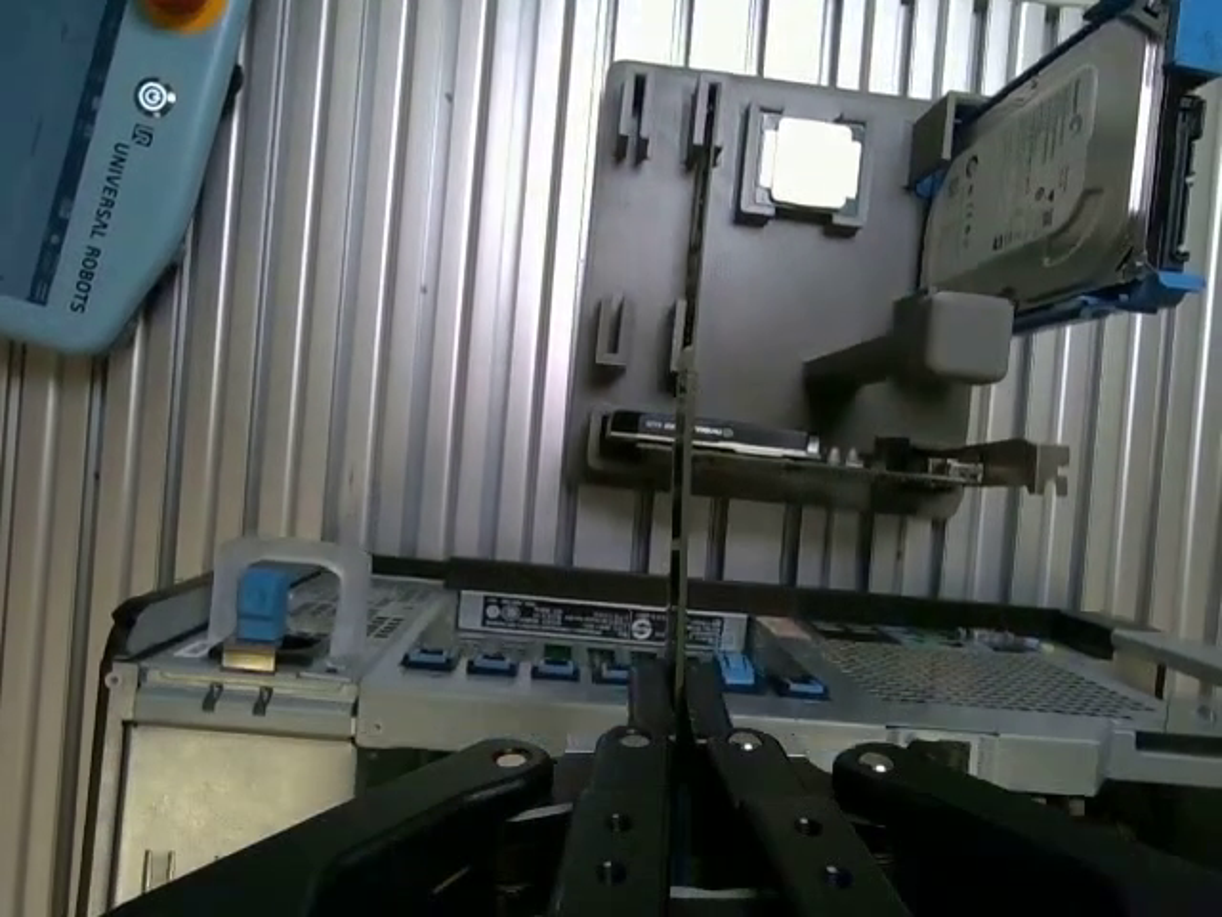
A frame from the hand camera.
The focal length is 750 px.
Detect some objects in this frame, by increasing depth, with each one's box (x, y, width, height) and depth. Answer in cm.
1. silver hard drive: [922, 17, 243, 292]; 28.8 cm
2. metal bracket: [684, 75, 38, 95]; 36.0 cm
3. metal bracket: [615, 71, 38, 95]; 37.6 cm
4. metal bracket: [594, 294, 40, 80]; 37.8 cm
5. metal bracket: [666, 298, 23, 94]; 37.8 cm

